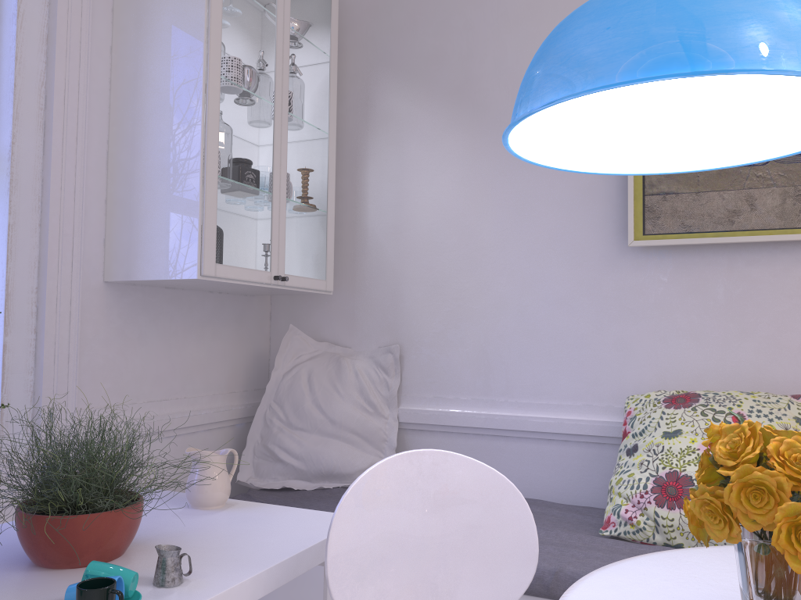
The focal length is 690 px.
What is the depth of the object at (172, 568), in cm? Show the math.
Edges: (170, 544), (170, 587)
Real span ~ 7.8 cm
Span in pixels = 587 - 544 = 43 px
Depth = focal length * real span / span in pixels = 690 * 7.8 / 43 = 125.2 cm
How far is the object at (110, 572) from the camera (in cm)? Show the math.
Edges: (83, 573), (140, 597)
Real span ~ 10.2 cm
Span in pixels = sqrt((140 - 83)**2 + (597 - 573)**2) = 62 px
Depth = focal length * real span / span in pixels = 690 * 10.2 / 62 = 113.5 cm
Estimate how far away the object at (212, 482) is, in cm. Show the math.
Edges: (210, 451), (210, 509)
Real span ~ 15.4 cm
Span in pixels = 509 - 451 = 58 px
Depth = focal length * real span / span in pixels = 690 * 15.4 / 58 = 183.2 cm
